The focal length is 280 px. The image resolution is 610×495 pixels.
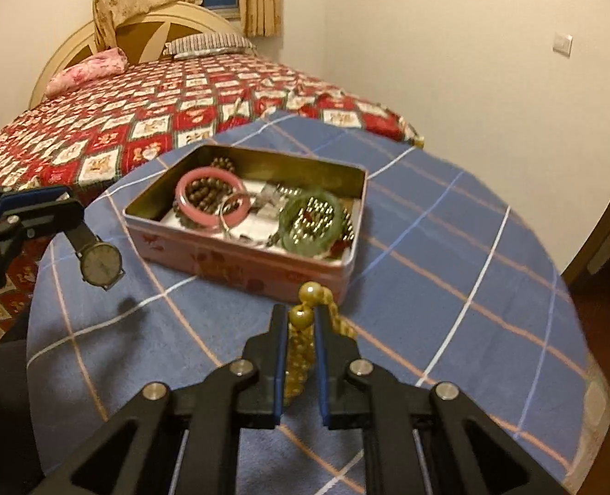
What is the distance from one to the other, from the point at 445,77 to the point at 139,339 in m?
1.653

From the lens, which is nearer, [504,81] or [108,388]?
[108,388]

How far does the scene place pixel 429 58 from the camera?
1206 mm

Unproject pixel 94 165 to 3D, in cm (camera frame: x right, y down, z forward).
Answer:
(-36.9, -14.3, 37.7)

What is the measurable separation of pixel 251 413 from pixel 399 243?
0.240 metres

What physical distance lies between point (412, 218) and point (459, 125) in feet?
4.274

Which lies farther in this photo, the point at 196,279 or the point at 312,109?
the point at 312,109

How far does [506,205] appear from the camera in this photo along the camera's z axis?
332 mm

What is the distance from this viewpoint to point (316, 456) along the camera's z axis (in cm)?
13.2

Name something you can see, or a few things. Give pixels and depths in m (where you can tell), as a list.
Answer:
- green bangle [313, 223]
- open pink tin [242, 269]: 0.204 m
- blue checked cloth [467, 251]: 0.268 m
- gold bead necklace [302, 317]

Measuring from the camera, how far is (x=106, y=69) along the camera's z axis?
46.62 inches

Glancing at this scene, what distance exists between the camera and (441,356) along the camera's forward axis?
183mm

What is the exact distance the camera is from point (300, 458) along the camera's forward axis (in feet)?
0.430

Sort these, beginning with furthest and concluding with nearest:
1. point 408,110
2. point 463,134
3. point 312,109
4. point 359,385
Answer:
1. point 408,110
2. point 463,134
3. point 312,109
4. point 359,385

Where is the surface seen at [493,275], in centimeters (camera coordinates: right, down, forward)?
(19.4, 3.0, 24.2)

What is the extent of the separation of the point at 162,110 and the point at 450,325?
64.9 centimetres

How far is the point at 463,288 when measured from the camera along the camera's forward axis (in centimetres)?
23.1

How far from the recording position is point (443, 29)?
1.025 m
